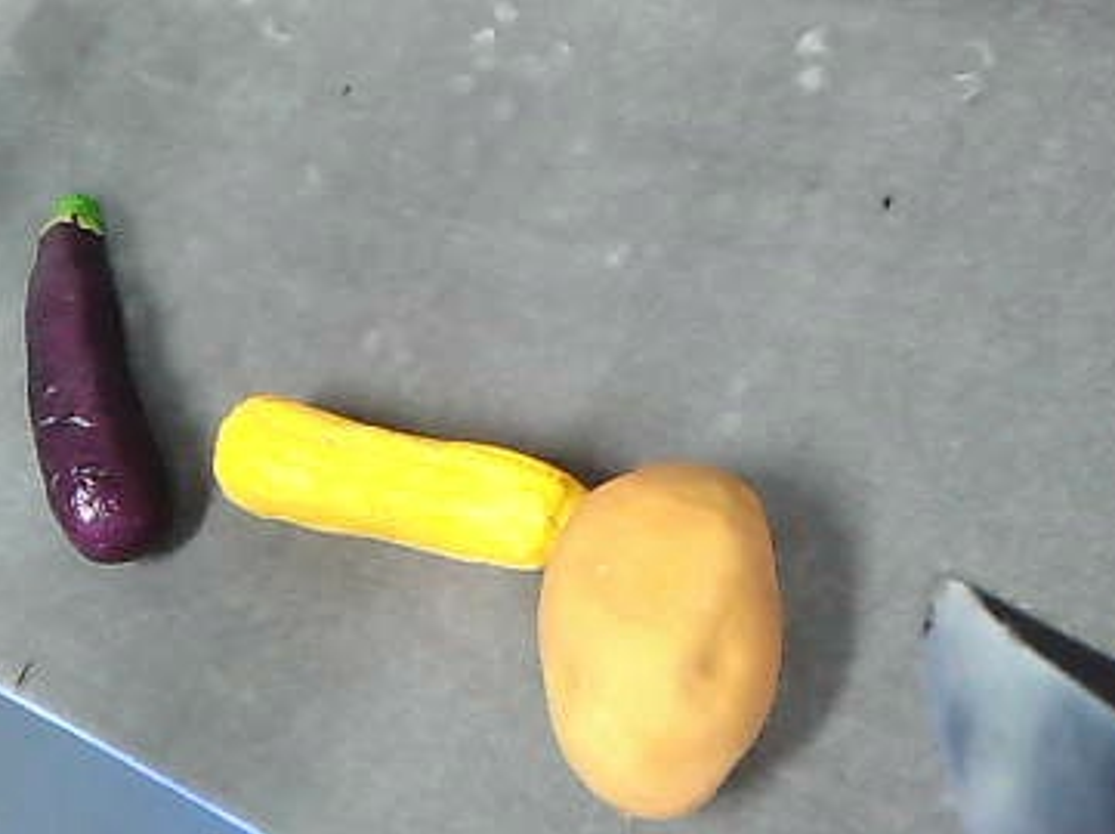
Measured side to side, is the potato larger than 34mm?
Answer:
Yes
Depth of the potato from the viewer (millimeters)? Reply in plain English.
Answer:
It's about 346mm away.
